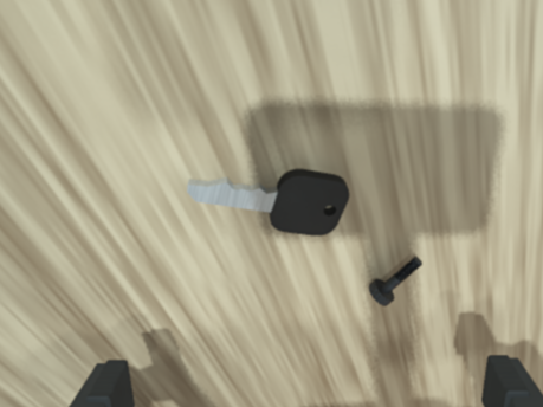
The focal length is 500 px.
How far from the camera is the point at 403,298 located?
18.8cm

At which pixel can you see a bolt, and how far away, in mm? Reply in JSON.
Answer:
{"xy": [386, 286], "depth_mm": 173}

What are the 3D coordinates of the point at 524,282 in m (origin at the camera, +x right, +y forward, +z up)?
(0.099, 0.189, -0.031)

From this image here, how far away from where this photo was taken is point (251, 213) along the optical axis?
0.15m

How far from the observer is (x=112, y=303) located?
17.3 centimetres

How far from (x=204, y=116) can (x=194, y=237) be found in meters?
0.04

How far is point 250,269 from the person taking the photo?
16.9cm

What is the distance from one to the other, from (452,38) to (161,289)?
11.9cm

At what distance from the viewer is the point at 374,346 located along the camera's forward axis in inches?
8.07

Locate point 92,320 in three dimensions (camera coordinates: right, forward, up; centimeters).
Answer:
(-6.1, 17.8, -4.0)

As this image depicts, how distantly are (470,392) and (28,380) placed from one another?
0.19 metres

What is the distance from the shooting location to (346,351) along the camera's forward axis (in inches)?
8.09

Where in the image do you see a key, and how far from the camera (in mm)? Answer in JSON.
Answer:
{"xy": [284, 200], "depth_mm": 147}

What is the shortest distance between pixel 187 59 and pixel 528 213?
12.3 centimetres

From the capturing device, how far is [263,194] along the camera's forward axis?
146 millimetres

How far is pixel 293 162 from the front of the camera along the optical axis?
143 millimetres
